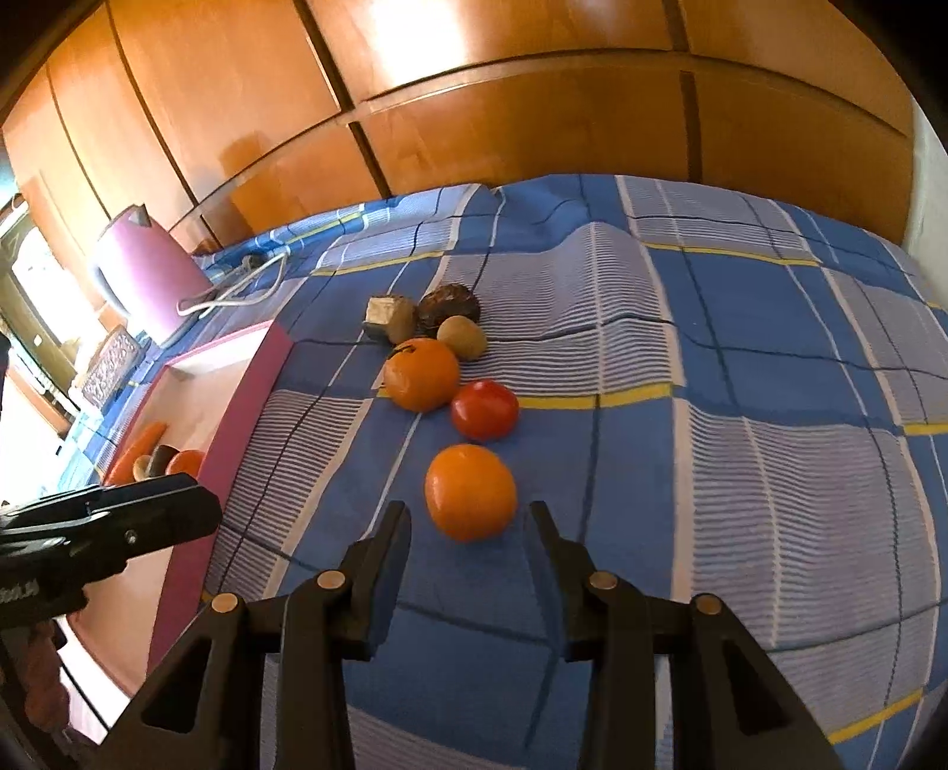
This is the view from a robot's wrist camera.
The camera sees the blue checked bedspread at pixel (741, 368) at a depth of 15 centimeters.
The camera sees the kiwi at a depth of 20 centimeters.
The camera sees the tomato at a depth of 16 centimeters.
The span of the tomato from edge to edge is 3 centimeters.
